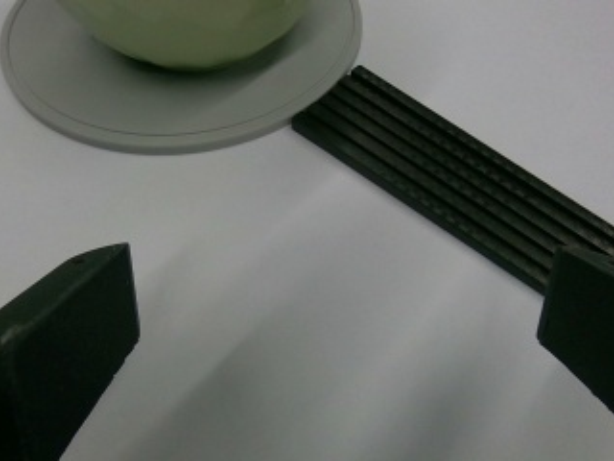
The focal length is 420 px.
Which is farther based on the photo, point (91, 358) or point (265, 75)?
point (265, 75)

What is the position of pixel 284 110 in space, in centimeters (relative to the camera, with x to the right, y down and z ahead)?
(-0.8, -4.6, 15.8)

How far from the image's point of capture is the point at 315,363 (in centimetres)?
11.7

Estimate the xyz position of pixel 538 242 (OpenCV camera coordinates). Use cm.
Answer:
(7.4, 0.4, 13.4)

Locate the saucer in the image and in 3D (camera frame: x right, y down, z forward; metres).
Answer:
[183, 116], at (-0.046, -0.043, 0.155)

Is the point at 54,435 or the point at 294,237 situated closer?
the point at 54,435

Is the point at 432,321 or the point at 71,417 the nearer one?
the point at 71,417

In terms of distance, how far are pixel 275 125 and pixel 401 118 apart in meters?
0.048

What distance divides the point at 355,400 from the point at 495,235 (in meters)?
0.069

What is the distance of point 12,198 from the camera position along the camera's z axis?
14.1 centimetres

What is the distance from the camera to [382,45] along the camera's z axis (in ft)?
0.607

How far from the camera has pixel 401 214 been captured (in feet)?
0.465

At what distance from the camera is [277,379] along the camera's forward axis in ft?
0.375

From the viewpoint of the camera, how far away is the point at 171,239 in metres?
0.135

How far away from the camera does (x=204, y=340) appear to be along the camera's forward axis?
11.9 centimetres

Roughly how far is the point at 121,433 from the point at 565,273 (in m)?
0.111

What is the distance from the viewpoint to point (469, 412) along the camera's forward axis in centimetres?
11.2

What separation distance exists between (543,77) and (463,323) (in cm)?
12.1
